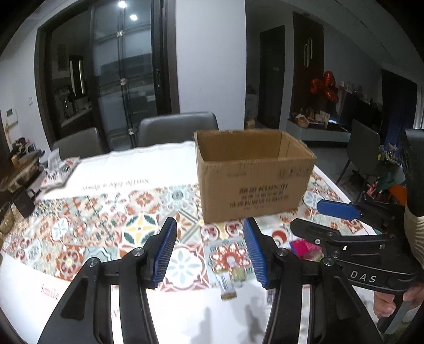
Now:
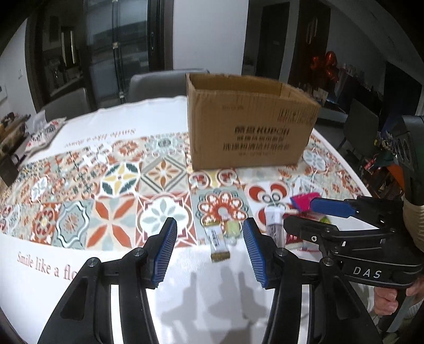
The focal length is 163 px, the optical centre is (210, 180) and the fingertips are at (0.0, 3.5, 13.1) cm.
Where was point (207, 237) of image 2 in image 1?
[218, 281]
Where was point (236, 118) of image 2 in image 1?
[240, 182]
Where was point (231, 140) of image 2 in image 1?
[236, 199]
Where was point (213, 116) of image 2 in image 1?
[220, 183]
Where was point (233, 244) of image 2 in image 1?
[240, 286]
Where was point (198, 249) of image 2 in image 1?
[211, 291]
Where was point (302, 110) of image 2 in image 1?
[299, 165]
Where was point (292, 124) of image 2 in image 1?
[290, 179]
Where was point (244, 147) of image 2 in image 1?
[248, 203]
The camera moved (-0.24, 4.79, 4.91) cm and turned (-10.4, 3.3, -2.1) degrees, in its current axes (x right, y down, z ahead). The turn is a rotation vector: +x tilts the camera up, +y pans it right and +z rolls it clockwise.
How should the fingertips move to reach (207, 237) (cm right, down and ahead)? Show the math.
Match in image 1: (218, 281)
Lens distortion: too large to triangulate
Depth ≈ 22.0 cm
Right of the camera ≈ -0.4 cm
Down from the camera ≈ 8.0 cm
From the fingertips = (right, down, depth) - fingertips = (-0.4, 8.0, 22.0) - (0.0, 3.5, 13.1) = (-0.4, 4.5, 8.9) cm
Between the fingers? no
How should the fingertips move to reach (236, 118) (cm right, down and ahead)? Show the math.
Match in image 1: (240, 182)
Lens distortion: too large to triangulate
Depth ≈ 23.0 cm
Right of the camera ≈ 4.0 cm
Down from the camera ≈ -9.3 cm
From the fingertips = (right, down, depth) - fingertips = (4.0, -9.3, 23.0) - (0.0, 3.5, 13.1) = (4.0, -12.8, 9.9) cm
Between the fingers? no
